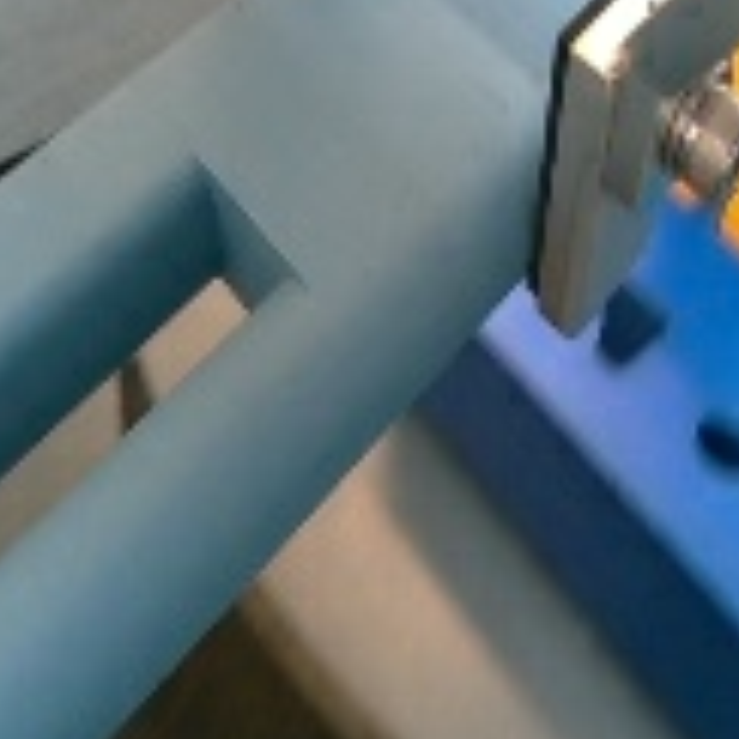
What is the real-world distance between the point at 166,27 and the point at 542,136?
346 mm

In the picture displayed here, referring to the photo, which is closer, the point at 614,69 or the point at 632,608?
the point at 614,69

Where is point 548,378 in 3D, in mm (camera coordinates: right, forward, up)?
(56, 297, -2)

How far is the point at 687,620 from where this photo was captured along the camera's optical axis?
272 mm

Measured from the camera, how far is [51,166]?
130 mm

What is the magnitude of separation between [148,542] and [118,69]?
0.349m

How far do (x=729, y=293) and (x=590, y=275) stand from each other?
22.4 cm

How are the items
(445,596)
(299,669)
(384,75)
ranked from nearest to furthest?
(384,75) < (299,669) < (445,596)

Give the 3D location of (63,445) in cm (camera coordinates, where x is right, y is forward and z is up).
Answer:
(-10.5, 32.8, -1.9)

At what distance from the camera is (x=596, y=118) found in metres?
0.111

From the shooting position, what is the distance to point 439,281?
0.124 m

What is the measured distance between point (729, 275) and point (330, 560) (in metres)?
0.161

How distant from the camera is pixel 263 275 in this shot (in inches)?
5.09

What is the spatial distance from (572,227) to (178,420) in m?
0.054

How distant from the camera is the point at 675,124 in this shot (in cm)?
11.5

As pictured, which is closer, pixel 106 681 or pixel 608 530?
pixel 106 681

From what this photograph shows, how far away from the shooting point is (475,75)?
0.133 meters

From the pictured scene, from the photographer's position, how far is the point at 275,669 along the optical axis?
232mm

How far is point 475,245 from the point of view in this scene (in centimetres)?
12.7

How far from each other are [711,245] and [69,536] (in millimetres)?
289

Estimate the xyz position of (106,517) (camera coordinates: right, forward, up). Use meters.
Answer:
(-0.030, 0.109, -0.013)

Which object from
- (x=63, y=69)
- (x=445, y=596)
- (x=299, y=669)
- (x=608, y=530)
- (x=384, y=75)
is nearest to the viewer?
(x=384, y=75)

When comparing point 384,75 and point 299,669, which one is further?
point 299,669
